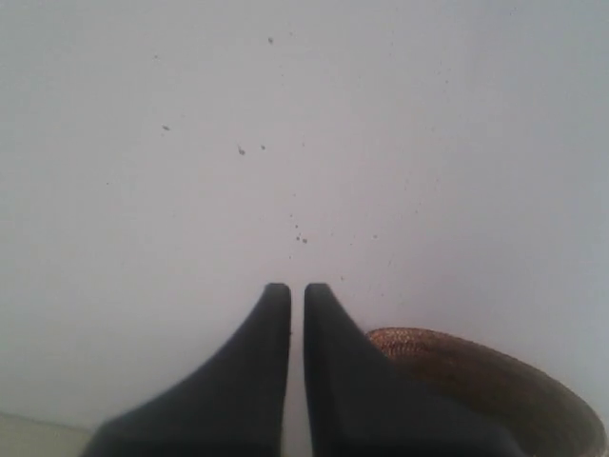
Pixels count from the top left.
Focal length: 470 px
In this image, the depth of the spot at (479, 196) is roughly 597 millimeters.
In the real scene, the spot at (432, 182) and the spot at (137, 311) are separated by 415 millimeters, point to point.
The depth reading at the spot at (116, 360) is 625 millimeters.
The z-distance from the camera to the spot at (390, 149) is 579 millimeters.
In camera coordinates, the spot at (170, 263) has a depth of 602 millimeters.
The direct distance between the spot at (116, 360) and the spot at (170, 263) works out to 154 millimeters.
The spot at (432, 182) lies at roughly 590 millimeters from the camera.
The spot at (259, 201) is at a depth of 589 millimeters.
